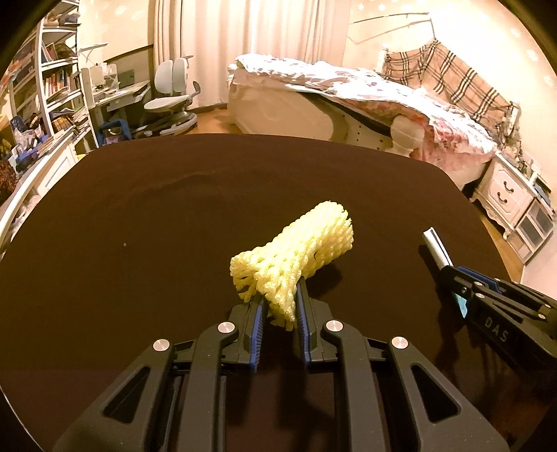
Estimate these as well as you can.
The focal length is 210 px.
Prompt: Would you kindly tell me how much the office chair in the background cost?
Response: I'm afraid the photo can't tell me what the chair cost.

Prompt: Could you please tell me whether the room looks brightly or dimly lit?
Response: Brightly lit

Prompt: Of the dark brown table at pixel (139, 225) and pixel (187, 182), which sits deeper in the scene?
Response: Pixel (187, 182).

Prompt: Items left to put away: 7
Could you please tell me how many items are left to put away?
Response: 7 items

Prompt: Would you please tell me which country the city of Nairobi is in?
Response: Kenya

Prompt: what is distance between pixel (187, 182) and pixel (108, 135)
Answer in millimeters. Roughly is fine.
Response: 1729 mm.

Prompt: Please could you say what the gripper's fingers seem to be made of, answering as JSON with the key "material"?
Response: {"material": "black plastic or rubber"}

Prompt: Could you estimate how far pixel (108, 135) is from the camera in millimeters? Roughly is fine.
Response: 1153 mm.

Prompt: Now find how far pixel (193, 62) is from the dark brown table at pixel (139, 225). Answer in millimeters. Roughly is fine.
Response: 2525 mm.

